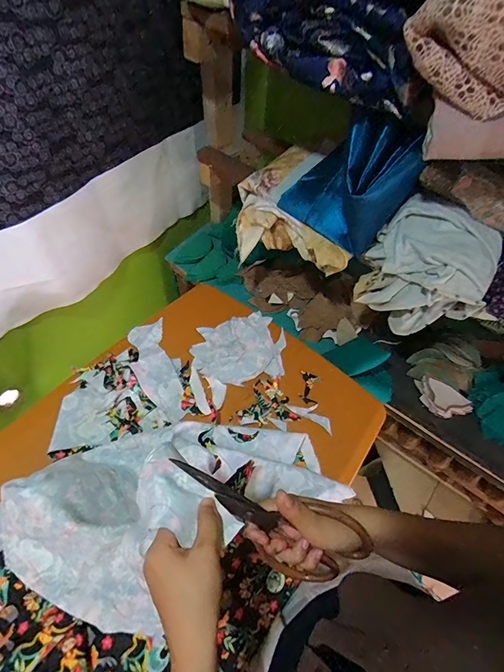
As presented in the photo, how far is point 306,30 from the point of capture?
17.90 inches

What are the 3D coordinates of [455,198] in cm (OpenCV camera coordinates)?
(31.2, -21.1, 54.0)

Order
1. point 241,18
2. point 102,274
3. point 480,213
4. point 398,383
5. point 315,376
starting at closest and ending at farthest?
1. point 241,18
2. point 480,213
3. point 315,376
4. point 398,383
5. point 102,274

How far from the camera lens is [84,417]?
0.585m

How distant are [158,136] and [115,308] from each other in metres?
0.487

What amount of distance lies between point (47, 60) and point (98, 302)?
1.891ft

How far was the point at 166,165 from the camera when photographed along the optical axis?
0.849 meters

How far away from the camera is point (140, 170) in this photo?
0.795 m

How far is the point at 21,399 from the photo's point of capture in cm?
89.8

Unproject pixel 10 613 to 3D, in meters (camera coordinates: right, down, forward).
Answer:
(-0.298, 0.342, 0.434)

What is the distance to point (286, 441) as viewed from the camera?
0.576 m

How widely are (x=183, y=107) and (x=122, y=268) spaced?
1.496ft

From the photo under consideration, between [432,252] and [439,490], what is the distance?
956 millimetres

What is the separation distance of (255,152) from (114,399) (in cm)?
68.4

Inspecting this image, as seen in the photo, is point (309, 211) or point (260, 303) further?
point (260, 303)

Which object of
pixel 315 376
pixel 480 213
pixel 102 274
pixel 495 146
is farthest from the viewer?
pixel 102 274

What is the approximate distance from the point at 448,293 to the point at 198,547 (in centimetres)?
47.7

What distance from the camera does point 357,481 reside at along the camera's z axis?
121.5 cm

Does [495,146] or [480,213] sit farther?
[480,213]

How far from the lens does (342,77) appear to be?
0.460 meters

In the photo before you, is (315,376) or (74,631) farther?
(315,376)

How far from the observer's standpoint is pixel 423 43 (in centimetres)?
37.4

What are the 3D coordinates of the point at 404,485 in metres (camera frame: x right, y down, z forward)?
(0.516, 0.505, 1.190)
